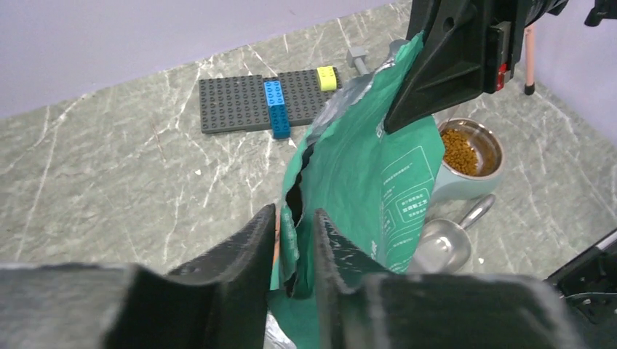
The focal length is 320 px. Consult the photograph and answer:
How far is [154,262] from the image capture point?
1.568 feet

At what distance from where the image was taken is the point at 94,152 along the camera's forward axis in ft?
1.842

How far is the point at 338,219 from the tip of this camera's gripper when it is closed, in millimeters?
45

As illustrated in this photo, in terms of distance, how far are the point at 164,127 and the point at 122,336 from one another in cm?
62.6

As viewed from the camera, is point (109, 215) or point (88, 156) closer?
point (109, 215)

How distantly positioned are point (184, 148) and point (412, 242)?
0.450m

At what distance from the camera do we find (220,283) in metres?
0.062

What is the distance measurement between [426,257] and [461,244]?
0.198 ft

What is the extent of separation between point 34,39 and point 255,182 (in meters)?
0.440

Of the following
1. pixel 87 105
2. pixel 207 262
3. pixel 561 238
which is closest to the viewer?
pixel 207 262

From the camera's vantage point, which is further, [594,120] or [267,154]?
[594,120]

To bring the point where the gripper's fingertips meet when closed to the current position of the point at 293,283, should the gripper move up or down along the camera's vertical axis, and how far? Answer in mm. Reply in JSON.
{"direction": "down", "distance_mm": 29}

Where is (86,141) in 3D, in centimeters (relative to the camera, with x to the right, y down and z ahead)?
(-40.7, -6.5, 57.1)

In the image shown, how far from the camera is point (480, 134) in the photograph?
0.585 metres

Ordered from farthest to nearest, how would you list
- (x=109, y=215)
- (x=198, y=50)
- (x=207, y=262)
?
1. (x=198, y=50)
2. (x=109, y=215)
3. (x=207, y=262)

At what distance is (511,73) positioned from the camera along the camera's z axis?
231mm

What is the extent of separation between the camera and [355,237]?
0.652 feet

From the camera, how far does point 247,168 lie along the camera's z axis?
566 mm

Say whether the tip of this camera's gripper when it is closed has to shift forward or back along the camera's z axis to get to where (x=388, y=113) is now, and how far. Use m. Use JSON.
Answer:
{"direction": "forward", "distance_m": 0.084}

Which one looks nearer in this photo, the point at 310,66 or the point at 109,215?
the point at 109,215

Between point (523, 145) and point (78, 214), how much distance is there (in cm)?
83.0

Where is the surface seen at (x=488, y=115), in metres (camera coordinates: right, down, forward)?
(0.386, -0.131, 0.665)

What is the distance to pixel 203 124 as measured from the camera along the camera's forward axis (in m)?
0.576

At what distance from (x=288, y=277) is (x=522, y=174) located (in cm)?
63.0

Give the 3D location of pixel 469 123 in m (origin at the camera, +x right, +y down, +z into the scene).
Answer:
(0.304, -0.100, 0.586)

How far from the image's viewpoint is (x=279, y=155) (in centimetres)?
58.3

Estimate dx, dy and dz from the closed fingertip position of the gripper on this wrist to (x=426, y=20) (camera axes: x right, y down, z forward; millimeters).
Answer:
(90, -127, 71)
